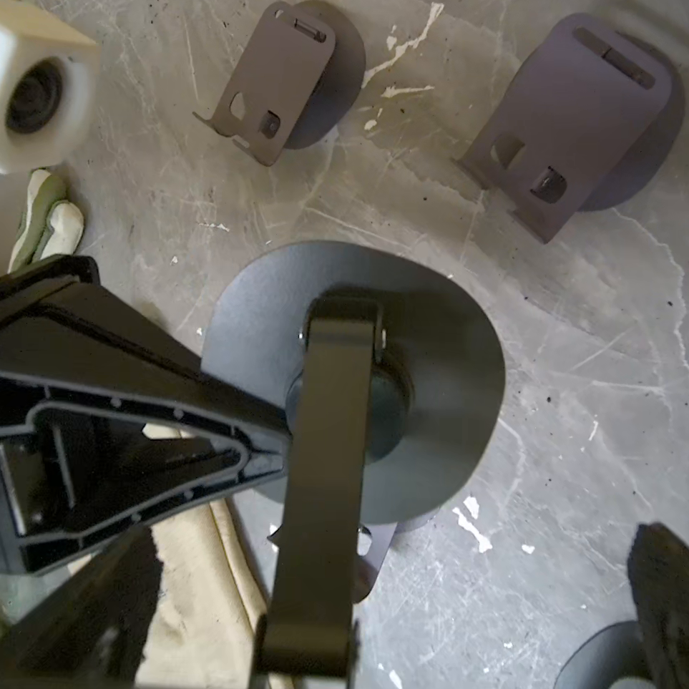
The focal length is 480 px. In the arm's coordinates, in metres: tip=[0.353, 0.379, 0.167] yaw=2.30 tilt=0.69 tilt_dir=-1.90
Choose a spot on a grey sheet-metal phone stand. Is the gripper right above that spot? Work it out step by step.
Grey sheet-metal phone stand: pixel (578, 136)
Going straight down, the gripper lands at: (388, 553)
Offset right in the image ≈ 0.038 m
Offset up in the image ≈ 0.125 m
Image right, in the arm's axes = (cos(yaw), sin(yaw)) = (cos(2.30), sin(2.30)) = (-0.666, 0.746)
Image up, in the arm's axes = (-sin(yaw), cos(yaw)) = (-0.746, -0.666)
Move = offset right × image right + offset up × image up = 0.038 × (-0.666, 0.746) + 0.125 × (-0.746, -0.666) = (-0.119, -0.055) m
Target = tip + move = (0.353, 0.379) + (-0.119, -0.055) = (0.234, 0.324) m
Length of the move = √((-0.119)² + (-0.055)²) = 0.131 m
Lined up (within 0.02 m)? 0.131 ≥ 0.02, so no
